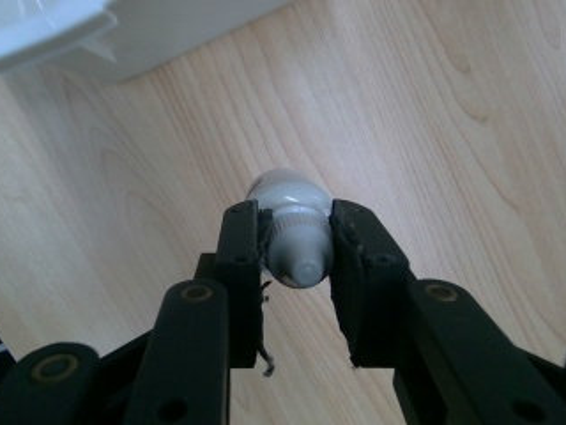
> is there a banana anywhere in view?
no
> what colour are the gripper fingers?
black
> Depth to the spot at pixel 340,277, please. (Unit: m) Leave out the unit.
0.095
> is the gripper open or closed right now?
It's closed around an object, with the fingers held apart by it.
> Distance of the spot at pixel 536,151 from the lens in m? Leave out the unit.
0.259
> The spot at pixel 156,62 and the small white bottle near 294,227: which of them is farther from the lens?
spot at pixel 156,62
